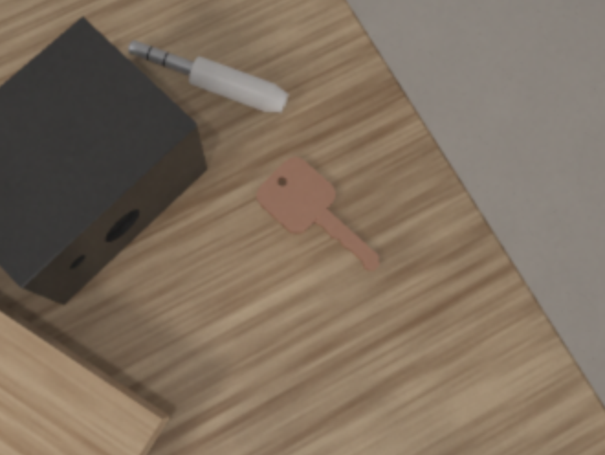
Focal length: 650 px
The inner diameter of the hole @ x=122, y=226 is 1.7 centimetres.
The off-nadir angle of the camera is 14°.
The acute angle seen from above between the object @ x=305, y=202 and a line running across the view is 43°.
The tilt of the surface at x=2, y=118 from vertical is 90°.
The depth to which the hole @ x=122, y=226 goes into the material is 0.4 centimetres.
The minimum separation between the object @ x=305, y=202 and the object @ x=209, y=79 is 2.0 centimetres.
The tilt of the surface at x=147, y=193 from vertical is 0°.
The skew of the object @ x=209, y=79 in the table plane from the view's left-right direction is 21°.
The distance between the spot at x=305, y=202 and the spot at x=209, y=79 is 6.4 centimetres.
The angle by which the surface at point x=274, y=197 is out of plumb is 89°.
